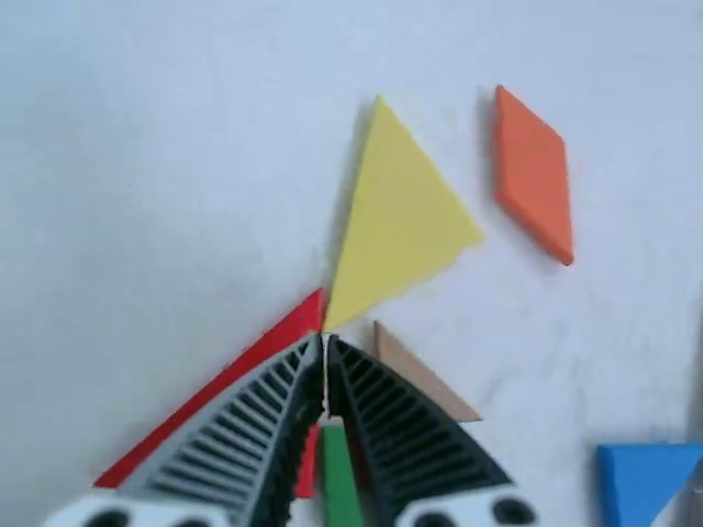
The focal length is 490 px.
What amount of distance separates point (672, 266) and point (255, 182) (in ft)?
0.50

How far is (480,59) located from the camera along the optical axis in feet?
0.65

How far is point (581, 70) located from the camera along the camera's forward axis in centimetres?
19.7

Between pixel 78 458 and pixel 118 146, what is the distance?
107 mm

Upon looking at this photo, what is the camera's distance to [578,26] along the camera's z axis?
202 mm

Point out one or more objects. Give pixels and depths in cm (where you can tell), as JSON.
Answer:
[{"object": "yellow triangle", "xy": [395, 220], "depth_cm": 16.8}, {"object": "red triangle", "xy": [288, 331], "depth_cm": 15.7}, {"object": "light blue triangle", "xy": [643, 483], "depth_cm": 15.2}, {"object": "orange parallelogram", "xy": [535, 175], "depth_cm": 17.7}, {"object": "tan triangle", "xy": [423, 379]}]

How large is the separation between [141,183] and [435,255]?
0.11 m

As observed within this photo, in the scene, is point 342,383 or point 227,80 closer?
point 342,383

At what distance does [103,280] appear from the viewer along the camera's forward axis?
16.8 centimetres

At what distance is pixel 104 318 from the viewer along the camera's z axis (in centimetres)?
16.5

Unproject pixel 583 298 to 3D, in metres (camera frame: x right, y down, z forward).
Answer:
(0.080, 0.012, 0.172)

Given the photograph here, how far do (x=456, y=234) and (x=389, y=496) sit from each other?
0.10 metres

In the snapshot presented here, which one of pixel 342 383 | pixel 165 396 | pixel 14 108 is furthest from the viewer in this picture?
pixel 14 108

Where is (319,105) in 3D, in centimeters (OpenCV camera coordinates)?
(-1.3, -6.0, 18.9)

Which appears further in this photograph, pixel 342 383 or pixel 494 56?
pixel 494 56

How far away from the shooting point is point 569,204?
17.6cm

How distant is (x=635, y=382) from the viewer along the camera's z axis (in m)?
0.17

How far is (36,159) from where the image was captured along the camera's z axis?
0.18m
